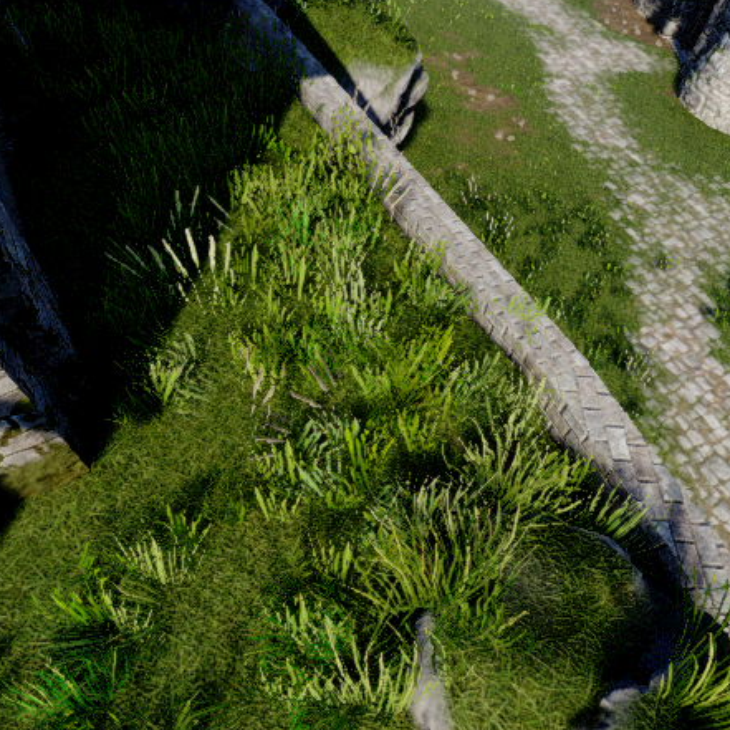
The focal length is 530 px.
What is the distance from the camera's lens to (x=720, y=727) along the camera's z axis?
8.44ft

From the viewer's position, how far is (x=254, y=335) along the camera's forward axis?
4.82m

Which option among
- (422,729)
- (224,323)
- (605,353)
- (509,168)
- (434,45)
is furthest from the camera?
(434,45)

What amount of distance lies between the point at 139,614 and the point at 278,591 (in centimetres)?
95

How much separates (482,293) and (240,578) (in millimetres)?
3816

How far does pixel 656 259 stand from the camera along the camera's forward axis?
14.1 meters

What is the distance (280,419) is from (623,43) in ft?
81.3

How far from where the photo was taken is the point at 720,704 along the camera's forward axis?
108 inches

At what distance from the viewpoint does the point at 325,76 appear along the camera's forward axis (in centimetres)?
860

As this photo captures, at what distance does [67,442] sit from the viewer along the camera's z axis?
3.85 m

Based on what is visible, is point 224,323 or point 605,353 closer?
point 224,323

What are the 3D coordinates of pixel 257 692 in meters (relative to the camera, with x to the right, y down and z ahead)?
(-0.71, 2.17, 3.32)

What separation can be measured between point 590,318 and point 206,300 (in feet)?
32.2

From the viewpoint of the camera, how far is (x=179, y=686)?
3335 mm

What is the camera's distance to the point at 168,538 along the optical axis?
395 centimetres

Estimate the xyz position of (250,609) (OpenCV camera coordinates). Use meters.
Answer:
(-0.81, 1.76, 3.65)

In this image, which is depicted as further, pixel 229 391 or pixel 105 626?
pixel 229 391

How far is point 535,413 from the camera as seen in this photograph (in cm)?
506

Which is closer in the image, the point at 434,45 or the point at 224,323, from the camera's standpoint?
the point at 224,323

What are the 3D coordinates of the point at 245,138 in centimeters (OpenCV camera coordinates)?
(-156, -293, 740)

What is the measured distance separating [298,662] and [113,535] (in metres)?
1.53

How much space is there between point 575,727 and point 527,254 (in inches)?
496

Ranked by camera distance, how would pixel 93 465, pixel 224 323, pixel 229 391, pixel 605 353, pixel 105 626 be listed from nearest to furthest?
pixel 105 626, pixel 93 465, pixel 229 391, pixel 224 323, pixel 605 353
